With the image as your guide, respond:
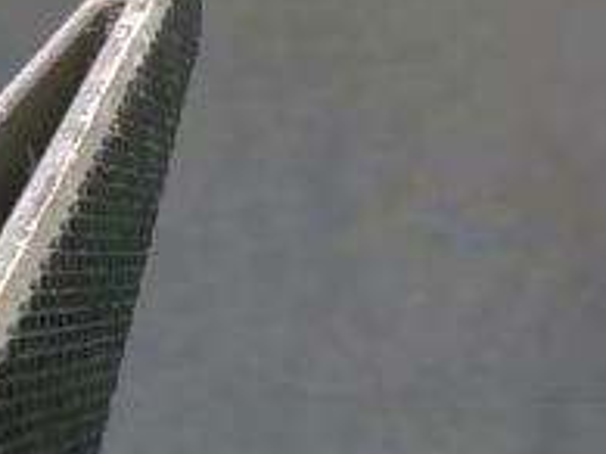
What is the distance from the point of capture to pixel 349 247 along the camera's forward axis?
1.225 ft

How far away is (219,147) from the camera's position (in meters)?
0.413

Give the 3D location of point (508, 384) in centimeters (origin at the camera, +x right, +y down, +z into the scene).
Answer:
(6.8, 5.1, 33.0)

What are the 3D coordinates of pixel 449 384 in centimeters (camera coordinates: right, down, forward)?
(4.9, 5.1, 33.5)

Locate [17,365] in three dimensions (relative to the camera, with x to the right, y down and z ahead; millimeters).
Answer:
(-23, 11, 89)

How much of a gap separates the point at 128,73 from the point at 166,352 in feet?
0.859

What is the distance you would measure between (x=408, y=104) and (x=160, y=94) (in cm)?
29.0

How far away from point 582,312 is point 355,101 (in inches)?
5.20

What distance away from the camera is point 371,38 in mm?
429

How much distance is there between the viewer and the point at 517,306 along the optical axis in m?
0.345

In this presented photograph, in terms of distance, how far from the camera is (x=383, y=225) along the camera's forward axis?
37.5cm

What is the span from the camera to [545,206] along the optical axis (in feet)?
1.192

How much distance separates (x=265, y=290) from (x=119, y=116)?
0.264 m

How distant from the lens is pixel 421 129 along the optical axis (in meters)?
0.396

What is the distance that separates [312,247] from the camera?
14.85 inches

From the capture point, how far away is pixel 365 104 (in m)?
0.409

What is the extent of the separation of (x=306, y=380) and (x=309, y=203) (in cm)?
7.2
